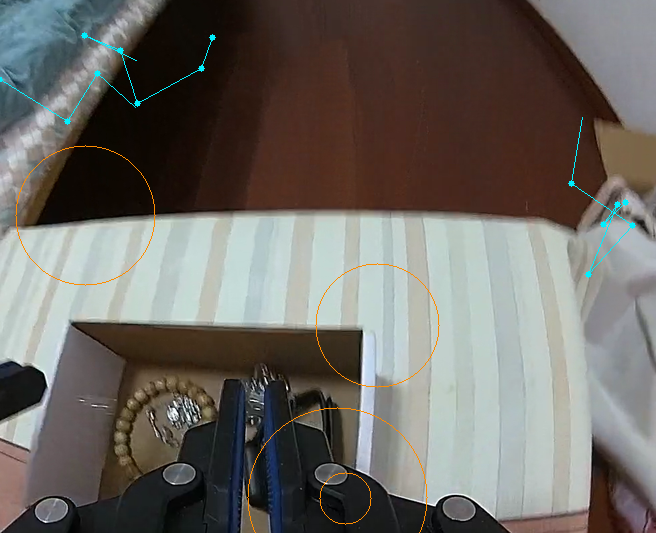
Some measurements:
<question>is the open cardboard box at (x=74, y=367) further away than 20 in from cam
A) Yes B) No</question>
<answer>B) No</answer>
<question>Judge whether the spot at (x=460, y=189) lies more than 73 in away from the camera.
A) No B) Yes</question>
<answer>A) No</answer>
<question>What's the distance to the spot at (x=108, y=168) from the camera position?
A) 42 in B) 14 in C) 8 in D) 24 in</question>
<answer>A) 42 in</answer>
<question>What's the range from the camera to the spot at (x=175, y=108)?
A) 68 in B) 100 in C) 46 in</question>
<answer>C) 46 in</answer>
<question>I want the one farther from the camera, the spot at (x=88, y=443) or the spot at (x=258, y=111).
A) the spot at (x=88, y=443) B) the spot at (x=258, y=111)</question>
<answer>B) the spot at (x=258, y=111)</answer>
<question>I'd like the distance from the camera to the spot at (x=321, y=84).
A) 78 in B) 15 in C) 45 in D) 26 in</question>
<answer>C) 45 in</answer>
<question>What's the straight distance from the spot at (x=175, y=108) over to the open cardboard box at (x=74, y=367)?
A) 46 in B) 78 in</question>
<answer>A) 46 in</answer>
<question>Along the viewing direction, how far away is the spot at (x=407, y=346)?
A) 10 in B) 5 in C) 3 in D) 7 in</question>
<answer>A) 10 in</answer>
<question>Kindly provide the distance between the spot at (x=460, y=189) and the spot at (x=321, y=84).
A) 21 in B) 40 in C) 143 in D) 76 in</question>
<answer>A) 21 in</answer>
